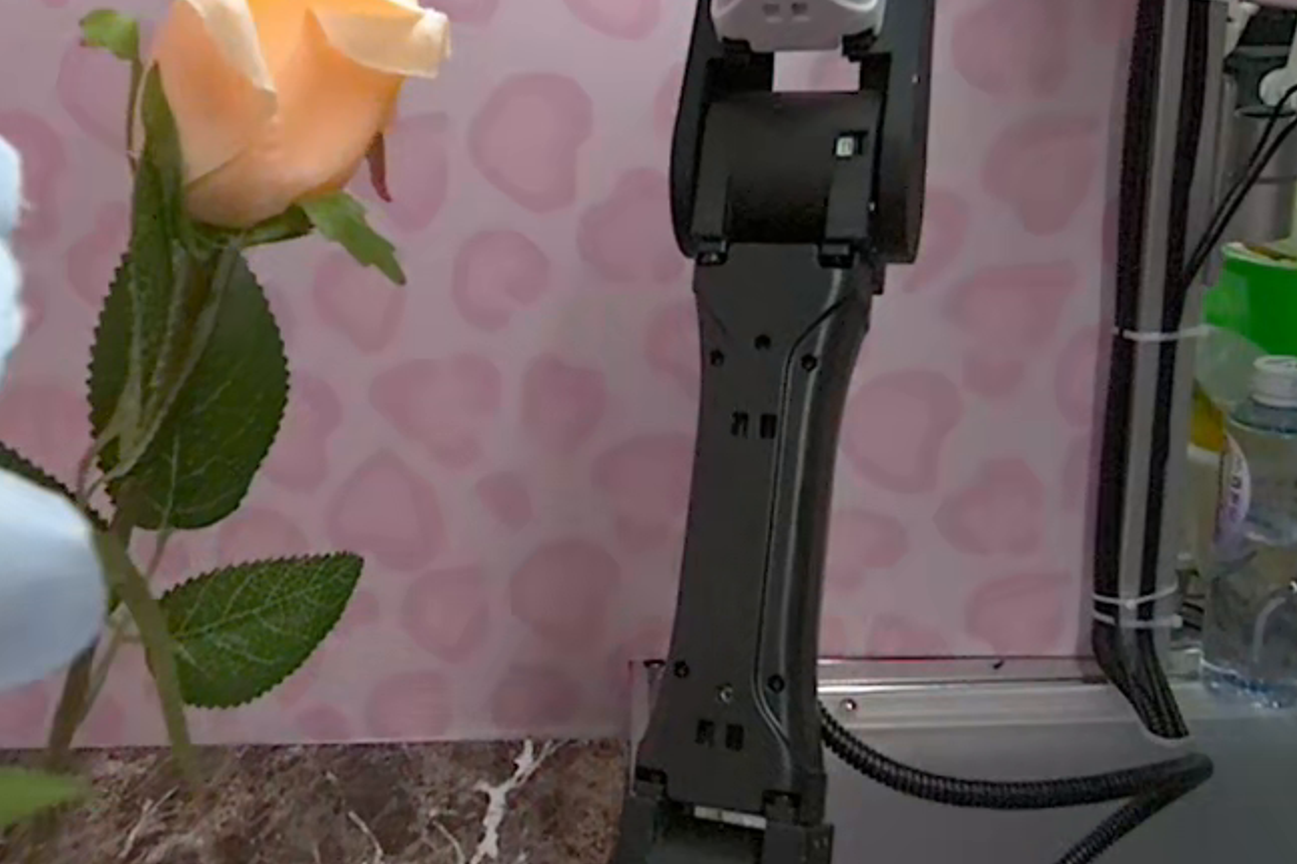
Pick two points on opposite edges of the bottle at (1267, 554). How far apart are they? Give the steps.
True size ~ 18.8 cm
Opposite edges: (1250, 702), (1290, 358)
Size in the image = sqrt((1290 - 1250)**2 + (702 - 358)**2) = 346 px
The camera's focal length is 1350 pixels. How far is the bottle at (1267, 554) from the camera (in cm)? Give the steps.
Depth = focal length * true size / size in the image = 1350 * 18.8 / 346 = 73.4 cm
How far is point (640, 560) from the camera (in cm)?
82.1
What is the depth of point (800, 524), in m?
0.465
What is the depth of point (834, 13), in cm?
46.8
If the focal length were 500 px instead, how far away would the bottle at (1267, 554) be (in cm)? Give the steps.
Depth = focal length * true size / size in the image = 500 * 18.8 / 346 = 27.2 cm
